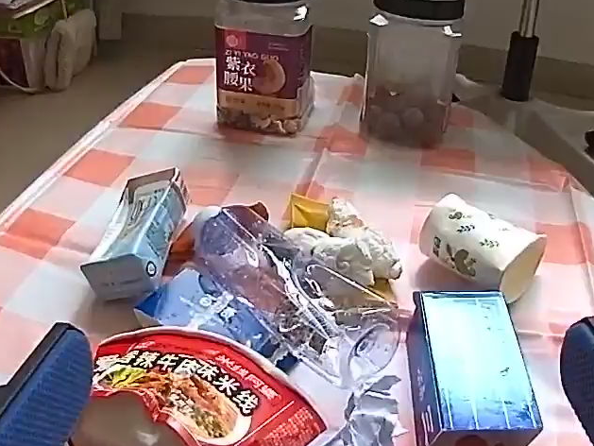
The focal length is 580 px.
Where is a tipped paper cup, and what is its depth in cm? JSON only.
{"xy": [482, 247], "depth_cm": 40.1}
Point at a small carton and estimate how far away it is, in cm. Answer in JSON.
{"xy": [137, 237], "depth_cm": 39.3}
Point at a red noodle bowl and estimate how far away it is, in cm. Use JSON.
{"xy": [198, 412], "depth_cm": 26.3}
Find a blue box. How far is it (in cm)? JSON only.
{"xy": [472, 374], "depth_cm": 31.1}
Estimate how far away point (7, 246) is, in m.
0.439
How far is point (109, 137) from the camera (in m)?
0.605
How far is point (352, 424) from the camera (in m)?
0.232
